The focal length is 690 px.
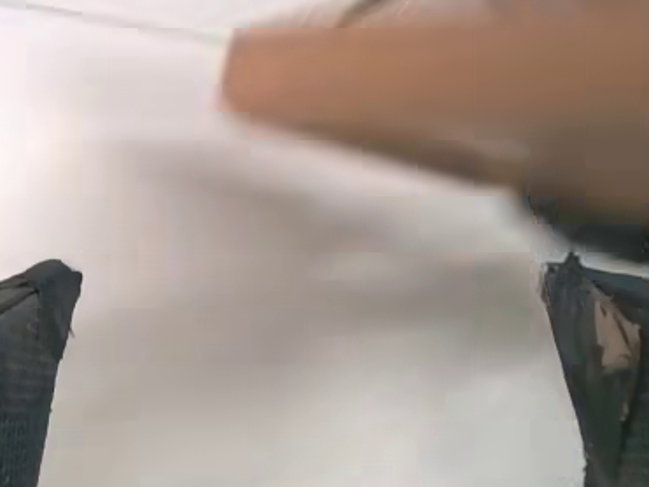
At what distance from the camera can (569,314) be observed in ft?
0.32

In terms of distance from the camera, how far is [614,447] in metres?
0.09

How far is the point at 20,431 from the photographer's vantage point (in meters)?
0.08

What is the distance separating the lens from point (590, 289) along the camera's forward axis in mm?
93

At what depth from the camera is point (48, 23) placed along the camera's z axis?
0.24m

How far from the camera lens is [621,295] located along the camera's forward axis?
8.6 centimetres
